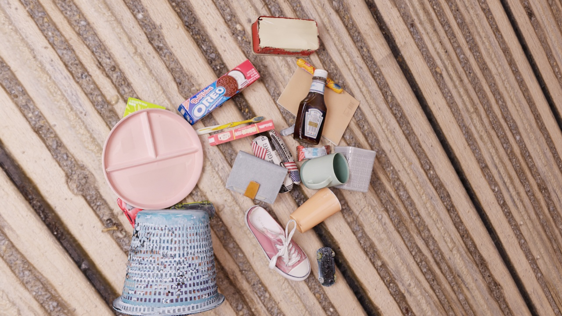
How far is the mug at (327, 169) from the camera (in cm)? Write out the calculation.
Opposite edges: (300, 177), (348, 166)
Physical size ~ 12.6 cm
Apparent size = sqrt((348 - 300)**2 + (177 - 166)**2) = 49 px
Focal length ~ 400 px
Distance = focal length * physical size / apparent size = 400 * 12.6 / 49 = 102.9 cm
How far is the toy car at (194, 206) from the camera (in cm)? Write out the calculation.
Opposite edges: (171, 206), (214, 216)
Physical size ~ 10.6 cm
Apparent size = sqrt((214 - 171)**2 + (216 - 206)**2) = 44 px
Distance = focal length * physical size / apparent size = 400 * 10.6 / 44 = 96.4 cm
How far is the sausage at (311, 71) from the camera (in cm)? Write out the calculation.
Opposite edges: (296, 59), (342, 92)
Physical size ~ 15.2 cm
Apparent size = sqrt((342 - 296)**2 + (92 - 59)**2) = 57 px
Distance = focal length * physical size / apparent size = 400 * 15.2 / 57 = 106.7 cm
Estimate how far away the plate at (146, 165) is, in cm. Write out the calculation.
Opposite edges: (101, 158), (203, 158)
Physical size ~ 23.2 cm
Apparent size = 203 - 101 = 102 px
Distance = focal length * physical size / apparent size = 400 * 23.2 / 102 = 91.0 cm
